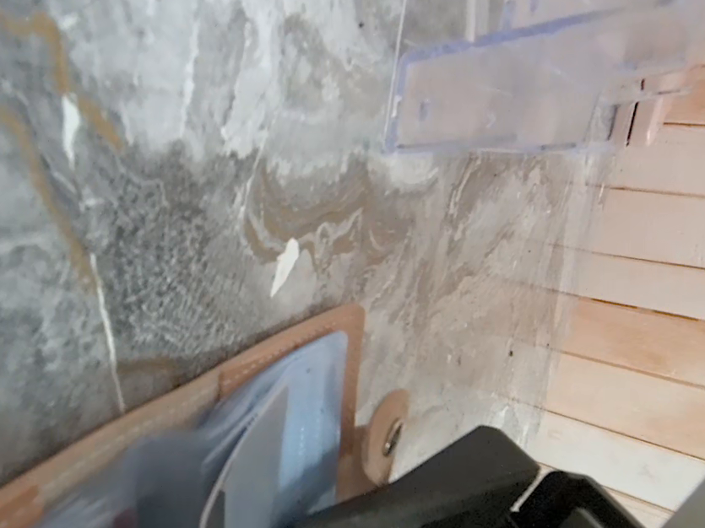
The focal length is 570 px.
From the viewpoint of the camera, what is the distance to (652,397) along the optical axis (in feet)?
2.398

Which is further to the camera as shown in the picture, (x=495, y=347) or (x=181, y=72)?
(x=495, y=347)

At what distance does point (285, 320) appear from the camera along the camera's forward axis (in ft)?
0.421

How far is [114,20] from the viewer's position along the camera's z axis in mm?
73

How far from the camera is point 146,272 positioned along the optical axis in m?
0.086

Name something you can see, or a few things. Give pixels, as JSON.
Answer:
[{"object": "clear bluish plastic sleeve", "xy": [252, 483]}]

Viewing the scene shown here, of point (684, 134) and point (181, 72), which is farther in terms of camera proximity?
point (684, 134)

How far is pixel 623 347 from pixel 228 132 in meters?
0.725

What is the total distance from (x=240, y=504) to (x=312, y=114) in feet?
0.255

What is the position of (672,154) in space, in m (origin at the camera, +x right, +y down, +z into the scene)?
(0.322, -0.102, 0.719)

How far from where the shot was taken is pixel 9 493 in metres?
0.066

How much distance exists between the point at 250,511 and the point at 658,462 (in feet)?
2.387

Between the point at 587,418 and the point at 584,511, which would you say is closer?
the point at 584,511

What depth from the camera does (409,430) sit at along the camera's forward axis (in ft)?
0.774

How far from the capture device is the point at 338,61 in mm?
128

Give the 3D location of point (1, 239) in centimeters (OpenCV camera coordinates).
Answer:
(-4.3, -0.3, 6.2)

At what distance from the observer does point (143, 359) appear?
89 mm
